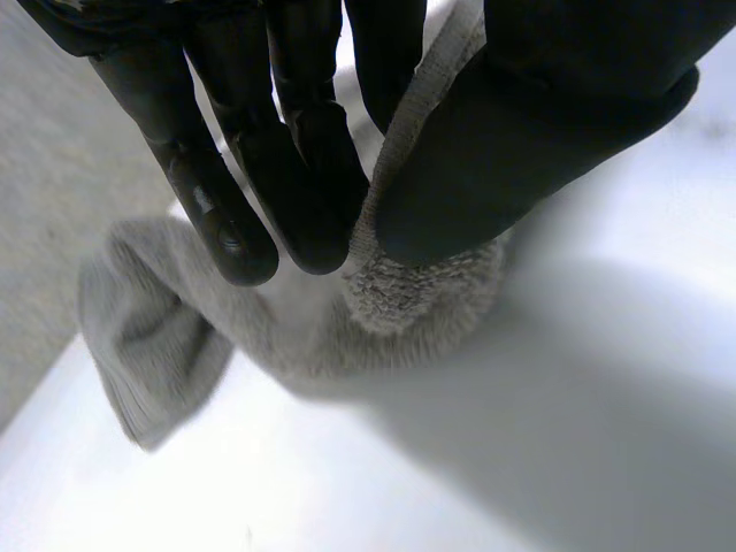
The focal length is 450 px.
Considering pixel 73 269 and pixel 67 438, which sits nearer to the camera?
pixel 67 438

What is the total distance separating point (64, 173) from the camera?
23.62 inches

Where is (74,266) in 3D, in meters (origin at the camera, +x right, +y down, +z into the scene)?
(-0.410, -0.019, 0.622)

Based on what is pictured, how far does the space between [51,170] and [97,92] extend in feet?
0.40

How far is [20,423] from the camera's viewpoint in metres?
0.57

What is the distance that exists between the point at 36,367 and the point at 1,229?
191 millimetres

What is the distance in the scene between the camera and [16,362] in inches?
23.72

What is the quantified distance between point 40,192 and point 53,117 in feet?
0.33

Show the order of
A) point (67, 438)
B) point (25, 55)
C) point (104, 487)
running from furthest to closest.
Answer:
point (25, 55), point (67, 438), point (104, 487)

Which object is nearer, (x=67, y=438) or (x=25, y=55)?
(x=67, y=438)

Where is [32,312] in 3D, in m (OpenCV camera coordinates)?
(-0.454, 0.044, 0.604)

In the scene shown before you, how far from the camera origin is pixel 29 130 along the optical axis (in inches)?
22.49

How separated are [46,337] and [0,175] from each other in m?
0.22

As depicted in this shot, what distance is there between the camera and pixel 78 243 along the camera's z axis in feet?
2.04

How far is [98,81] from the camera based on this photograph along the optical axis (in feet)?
1.99

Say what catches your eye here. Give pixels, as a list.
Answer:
- towel (403, 305)

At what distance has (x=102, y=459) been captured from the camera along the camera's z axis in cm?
37.0

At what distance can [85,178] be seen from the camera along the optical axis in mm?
615
